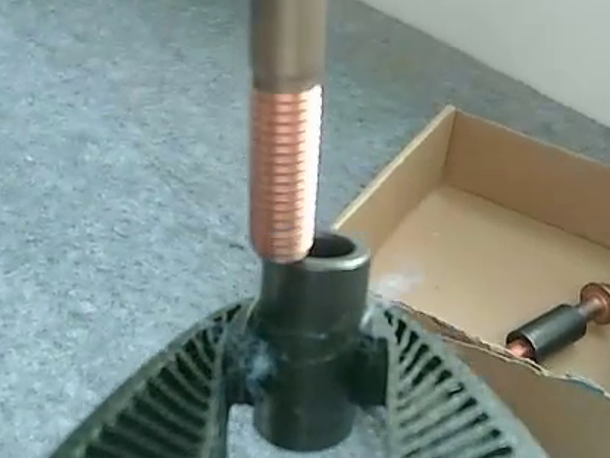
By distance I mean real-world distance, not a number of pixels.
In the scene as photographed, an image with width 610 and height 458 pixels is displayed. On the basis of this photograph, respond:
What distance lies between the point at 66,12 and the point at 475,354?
44.8cm

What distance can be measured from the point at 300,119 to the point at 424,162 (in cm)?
27.3

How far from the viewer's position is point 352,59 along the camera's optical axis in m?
0.524

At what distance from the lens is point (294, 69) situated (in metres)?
0.082

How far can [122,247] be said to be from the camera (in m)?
0.332

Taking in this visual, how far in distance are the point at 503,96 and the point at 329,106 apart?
142mm

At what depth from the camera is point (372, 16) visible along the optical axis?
0.599m

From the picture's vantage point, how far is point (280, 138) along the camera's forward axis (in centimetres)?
8.7

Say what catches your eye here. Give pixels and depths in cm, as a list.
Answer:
- sleeve (299, 382): 10.7 cm

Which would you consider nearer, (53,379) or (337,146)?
(53,379)

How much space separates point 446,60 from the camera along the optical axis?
0.539 meters

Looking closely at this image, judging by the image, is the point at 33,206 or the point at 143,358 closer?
the point at 143,358

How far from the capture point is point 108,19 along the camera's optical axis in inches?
21.10

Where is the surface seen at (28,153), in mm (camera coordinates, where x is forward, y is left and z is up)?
(386, 156, 43)

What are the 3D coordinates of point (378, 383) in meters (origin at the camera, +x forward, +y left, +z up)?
(0.108, -0.012, -0.025)

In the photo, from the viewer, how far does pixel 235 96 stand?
0.460 m

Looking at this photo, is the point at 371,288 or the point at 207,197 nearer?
the point at 371,288
